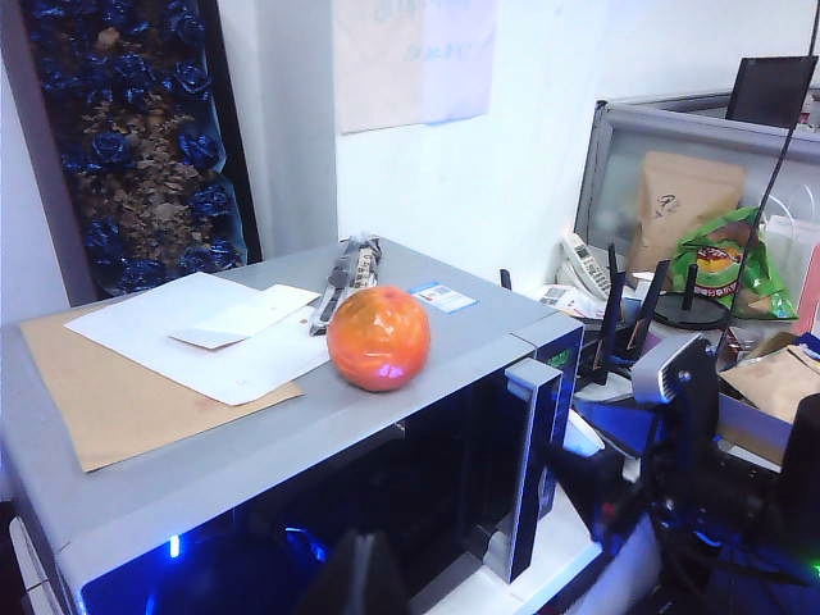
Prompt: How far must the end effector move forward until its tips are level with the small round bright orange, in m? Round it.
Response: 0.28 m.

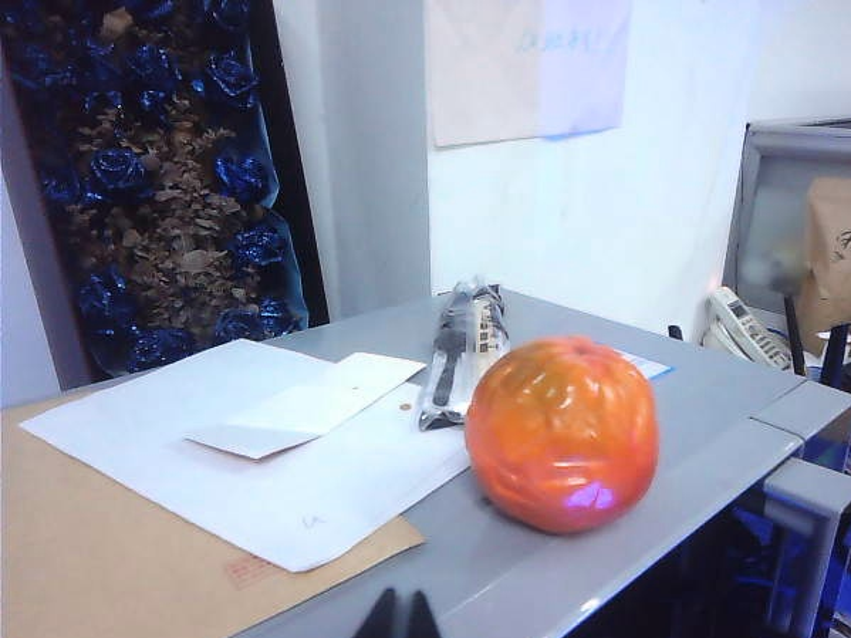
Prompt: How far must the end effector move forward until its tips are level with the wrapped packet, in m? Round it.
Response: 0.31 m.

